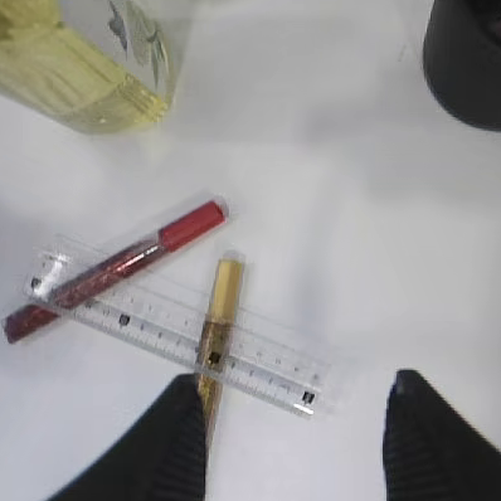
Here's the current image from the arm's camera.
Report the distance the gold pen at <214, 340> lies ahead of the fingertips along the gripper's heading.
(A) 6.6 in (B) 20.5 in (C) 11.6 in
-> (A) 6.6 in
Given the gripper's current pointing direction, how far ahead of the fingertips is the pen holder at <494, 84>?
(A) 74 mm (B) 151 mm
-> (B) 151 mm
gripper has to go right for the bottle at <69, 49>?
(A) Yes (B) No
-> (B) No
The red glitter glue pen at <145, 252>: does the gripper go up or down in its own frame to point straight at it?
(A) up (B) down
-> (B) down
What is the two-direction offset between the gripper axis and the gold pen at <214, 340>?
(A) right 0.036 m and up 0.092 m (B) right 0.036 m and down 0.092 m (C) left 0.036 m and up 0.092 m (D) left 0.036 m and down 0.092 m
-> (D) left 0.036 m and down 0.092 m
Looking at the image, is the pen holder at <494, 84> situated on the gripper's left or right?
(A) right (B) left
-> (A) right
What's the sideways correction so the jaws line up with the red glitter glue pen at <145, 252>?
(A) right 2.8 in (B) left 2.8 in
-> (B) left 2.8 in
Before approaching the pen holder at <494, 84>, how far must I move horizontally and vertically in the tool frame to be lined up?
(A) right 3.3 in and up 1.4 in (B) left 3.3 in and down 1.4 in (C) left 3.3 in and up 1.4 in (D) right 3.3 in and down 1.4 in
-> (A) right 3.3 in and up 1.4 in
